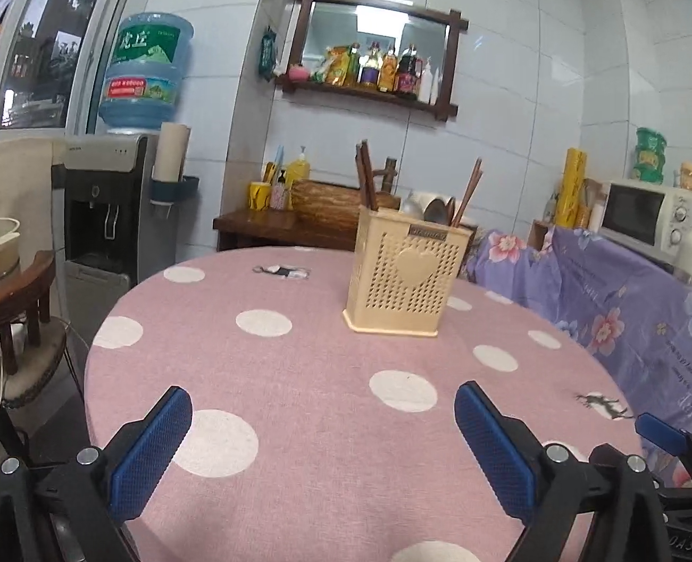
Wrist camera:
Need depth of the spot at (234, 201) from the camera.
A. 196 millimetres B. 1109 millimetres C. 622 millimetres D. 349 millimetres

B

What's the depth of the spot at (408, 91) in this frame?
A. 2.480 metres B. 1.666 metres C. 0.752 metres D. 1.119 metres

D

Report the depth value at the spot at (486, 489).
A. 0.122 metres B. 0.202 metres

B

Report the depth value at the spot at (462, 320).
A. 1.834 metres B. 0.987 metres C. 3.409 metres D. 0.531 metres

D

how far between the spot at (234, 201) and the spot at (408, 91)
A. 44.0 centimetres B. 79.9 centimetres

B

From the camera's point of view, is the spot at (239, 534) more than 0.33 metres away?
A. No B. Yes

A

